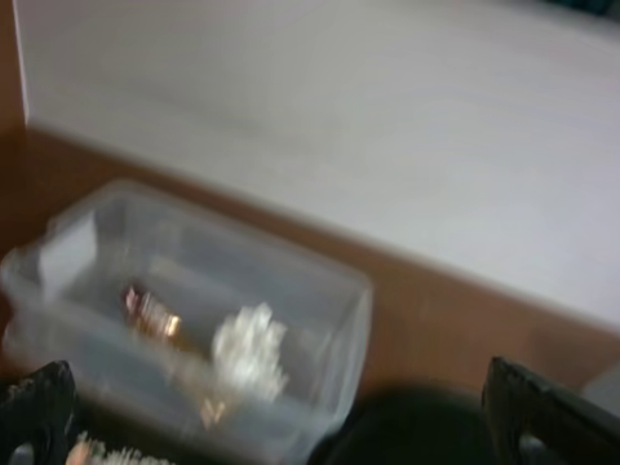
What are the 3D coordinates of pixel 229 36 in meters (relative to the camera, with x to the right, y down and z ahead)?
(-0.116, -0.280, 0.593)

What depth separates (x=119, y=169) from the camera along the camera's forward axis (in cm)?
68.2

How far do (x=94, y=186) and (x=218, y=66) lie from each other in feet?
0.868

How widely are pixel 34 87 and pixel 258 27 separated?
16.21 inches

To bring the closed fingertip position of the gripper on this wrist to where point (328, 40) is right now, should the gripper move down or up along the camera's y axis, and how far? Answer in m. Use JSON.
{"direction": "up", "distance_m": 0.297}

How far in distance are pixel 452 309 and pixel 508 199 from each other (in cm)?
18.8

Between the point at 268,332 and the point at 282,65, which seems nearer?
the point at 268,332

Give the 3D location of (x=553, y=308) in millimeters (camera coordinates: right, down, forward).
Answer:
(416, 130, 740)

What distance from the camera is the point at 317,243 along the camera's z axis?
68.4cm

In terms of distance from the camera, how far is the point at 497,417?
0.092 metres

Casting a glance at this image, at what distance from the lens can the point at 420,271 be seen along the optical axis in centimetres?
70.7

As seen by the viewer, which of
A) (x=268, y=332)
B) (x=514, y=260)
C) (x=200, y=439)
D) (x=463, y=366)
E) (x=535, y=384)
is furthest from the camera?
(x=514, y=260)

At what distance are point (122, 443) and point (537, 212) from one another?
63.4 centimetres

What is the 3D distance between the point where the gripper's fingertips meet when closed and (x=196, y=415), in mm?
332

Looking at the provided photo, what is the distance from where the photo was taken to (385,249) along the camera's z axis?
73.0 centimetres

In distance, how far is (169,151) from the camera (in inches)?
27.87

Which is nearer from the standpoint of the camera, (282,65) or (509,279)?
(282,65)

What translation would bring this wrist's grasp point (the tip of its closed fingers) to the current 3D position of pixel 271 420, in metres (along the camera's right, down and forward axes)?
(-0.025, 0.122, 0.251)

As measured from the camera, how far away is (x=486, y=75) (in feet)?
1.869

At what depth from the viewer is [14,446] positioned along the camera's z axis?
0.071 metres

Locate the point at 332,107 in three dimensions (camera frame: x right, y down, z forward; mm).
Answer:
(33, -184, 624)

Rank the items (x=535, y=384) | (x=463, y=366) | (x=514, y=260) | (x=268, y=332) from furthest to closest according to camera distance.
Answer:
(x=514, y=260), (x=463, y=366), (x=268, y=332), (x=535, y=384)

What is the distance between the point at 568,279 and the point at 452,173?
27.8 cm

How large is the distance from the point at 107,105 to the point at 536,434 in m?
0.751

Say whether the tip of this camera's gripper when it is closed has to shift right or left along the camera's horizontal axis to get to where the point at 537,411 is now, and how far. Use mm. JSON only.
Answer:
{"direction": "right", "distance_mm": 48}

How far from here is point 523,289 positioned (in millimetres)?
742

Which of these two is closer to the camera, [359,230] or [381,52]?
[381,52]
